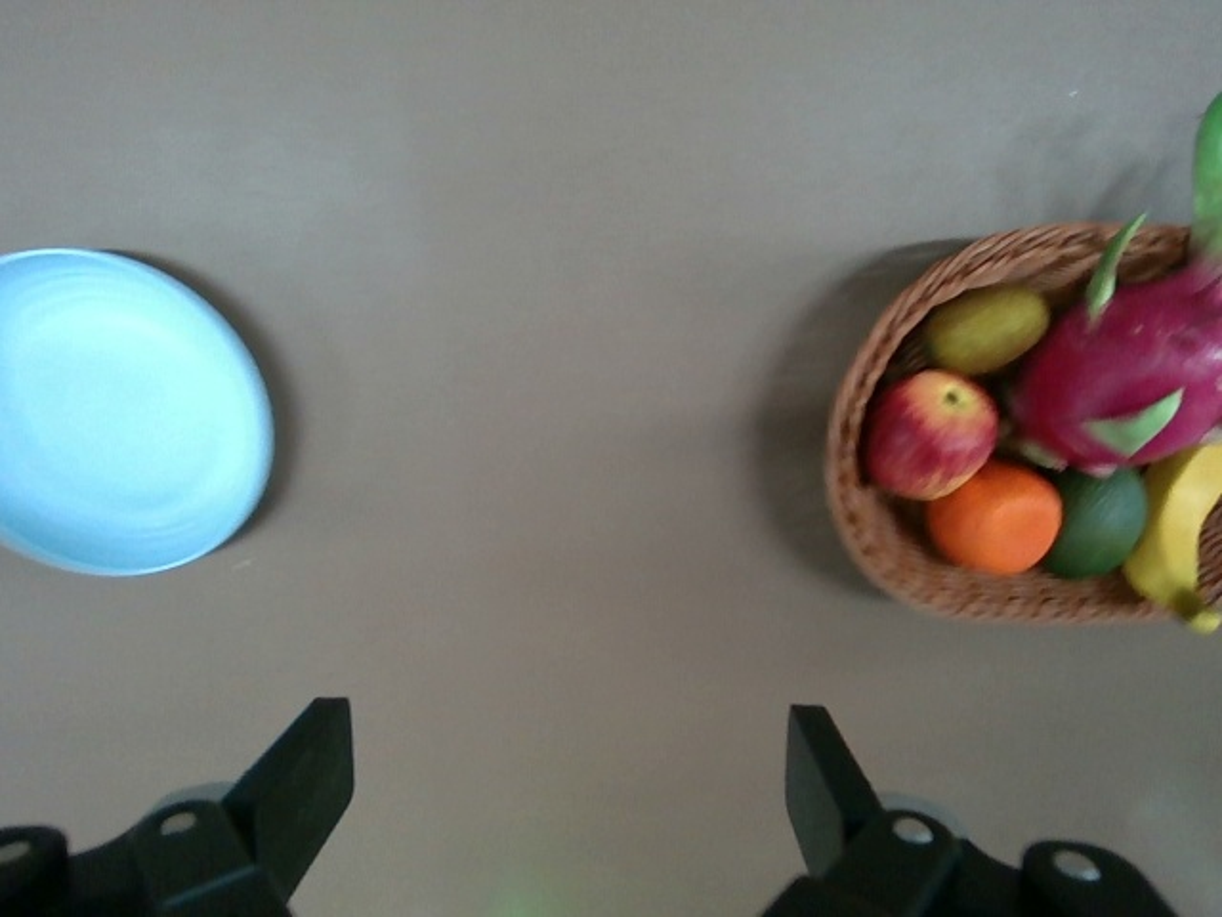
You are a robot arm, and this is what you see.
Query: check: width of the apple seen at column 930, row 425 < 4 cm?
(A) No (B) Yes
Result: (A) No
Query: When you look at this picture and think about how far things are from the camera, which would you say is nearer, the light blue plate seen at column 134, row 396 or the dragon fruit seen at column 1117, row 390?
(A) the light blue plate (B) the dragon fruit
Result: (B) the dragon fruit
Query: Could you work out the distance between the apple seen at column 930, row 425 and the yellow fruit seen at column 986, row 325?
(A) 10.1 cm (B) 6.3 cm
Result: (B) 6.3 cm
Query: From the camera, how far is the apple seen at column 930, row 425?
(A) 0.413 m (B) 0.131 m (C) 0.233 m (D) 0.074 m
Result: (A) 0.413 m
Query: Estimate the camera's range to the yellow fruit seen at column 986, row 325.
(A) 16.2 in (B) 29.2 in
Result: (A) 16.2 in
